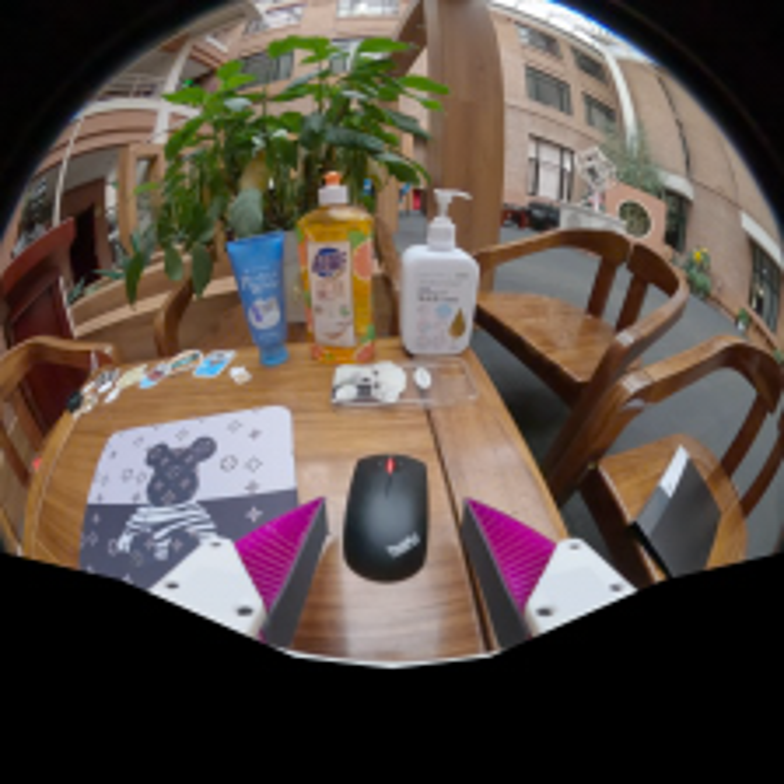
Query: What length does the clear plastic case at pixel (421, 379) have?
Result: It's about 151mm long.
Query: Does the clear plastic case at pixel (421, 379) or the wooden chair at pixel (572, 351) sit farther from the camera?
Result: Farther: the wooden chair
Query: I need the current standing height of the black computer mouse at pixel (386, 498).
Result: It stands 26mm high.
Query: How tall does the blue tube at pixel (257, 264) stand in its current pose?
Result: It's 152mm tall.
